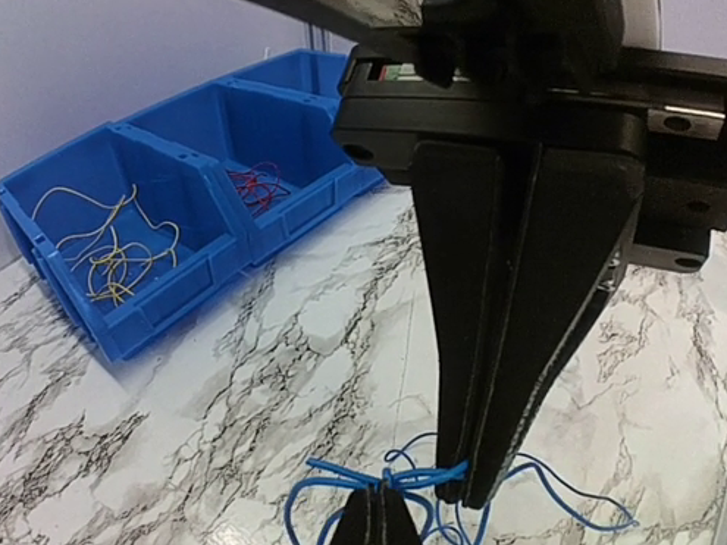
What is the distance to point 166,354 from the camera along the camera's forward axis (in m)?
0.38

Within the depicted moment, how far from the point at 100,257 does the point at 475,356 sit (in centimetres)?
48.2

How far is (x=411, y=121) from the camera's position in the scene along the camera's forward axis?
10.2 centimetres

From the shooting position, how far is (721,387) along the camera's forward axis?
31.9 centimetres

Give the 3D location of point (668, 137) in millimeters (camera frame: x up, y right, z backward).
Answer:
(28, 65, -89)

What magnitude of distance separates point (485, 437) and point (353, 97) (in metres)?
0.08

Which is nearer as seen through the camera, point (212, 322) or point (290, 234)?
point (212, 322)

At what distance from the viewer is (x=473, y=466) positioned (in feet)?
0.32

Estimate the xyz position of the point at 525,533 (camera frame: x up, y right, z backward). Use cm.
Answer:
(-15.8, 9.6, -26.0)

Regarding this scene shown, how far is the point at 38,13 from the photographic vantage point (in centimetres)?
42.7

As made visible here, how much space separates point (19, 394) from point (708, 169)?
0.47 meters

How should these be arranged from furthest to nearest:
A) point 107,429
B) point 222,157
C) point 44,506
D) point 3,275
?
point 222,157 > point 3,275 > point 107,429 > point 44,506

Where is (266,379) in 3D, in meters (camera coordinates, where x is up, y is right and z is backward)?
(-0.081, -0.073, -0.363)

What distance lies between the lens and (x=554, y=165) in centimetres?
8.5

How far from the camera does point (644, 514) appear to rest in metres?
0.26

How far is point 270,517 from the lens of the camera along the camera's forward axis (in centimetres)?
27.9

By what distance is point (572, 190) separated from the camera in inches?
3.28

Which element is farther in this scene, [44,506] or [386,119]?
[44,506]

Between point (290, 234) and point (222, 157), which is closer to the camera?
point (290, 234)

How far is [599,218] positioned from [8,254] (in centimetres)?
64.5

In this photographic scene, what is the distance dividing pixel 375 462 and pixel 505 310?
24.4 centimetres

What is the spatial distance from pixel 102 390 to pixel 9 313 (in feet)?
0.59

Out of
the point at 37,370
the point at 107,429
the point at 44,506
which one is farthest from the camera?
the point at 37,370
